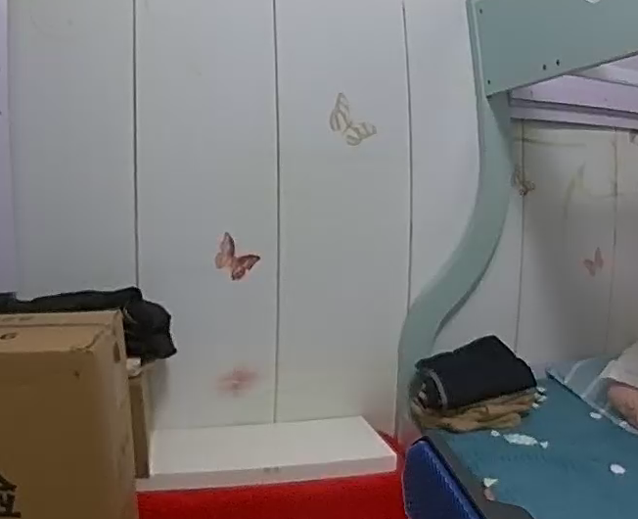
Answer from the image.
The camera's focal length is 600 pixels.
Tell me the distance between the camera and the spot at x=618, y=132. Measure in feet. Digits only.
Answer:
6
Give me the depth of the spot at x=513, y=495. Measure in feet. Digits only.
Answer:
4
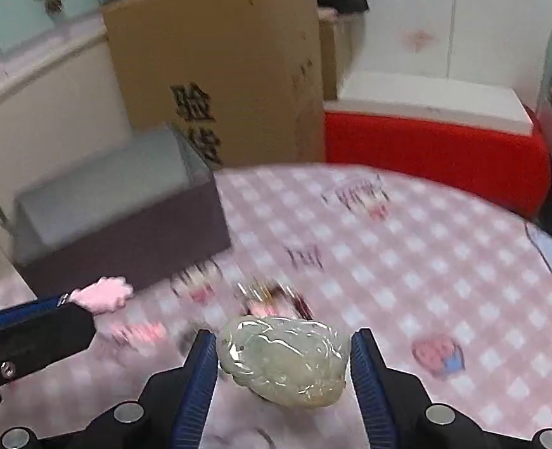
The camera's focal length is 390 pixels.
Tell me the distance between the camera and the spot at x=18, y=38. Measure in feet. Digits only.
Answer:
2
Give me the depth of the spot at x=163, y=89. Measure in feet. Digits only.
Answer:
3
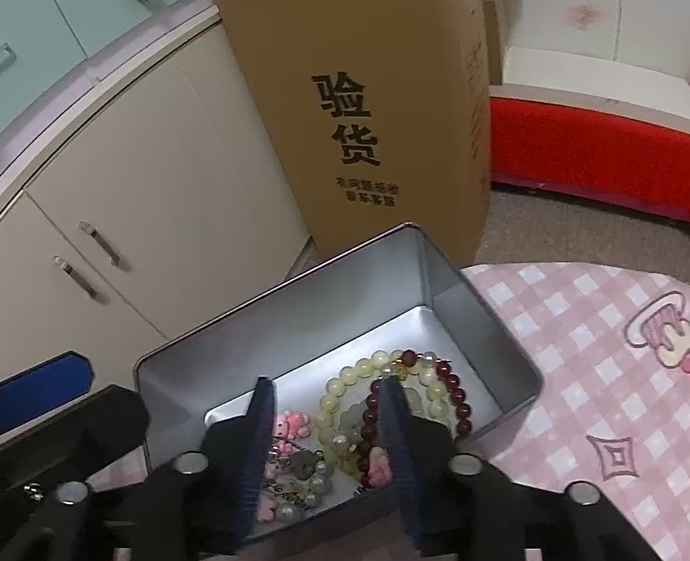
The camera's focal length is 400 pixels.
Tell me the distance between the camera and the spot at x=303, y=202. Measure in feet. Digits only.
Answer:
3
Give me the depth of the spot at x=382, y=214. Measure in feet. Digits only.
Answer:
3
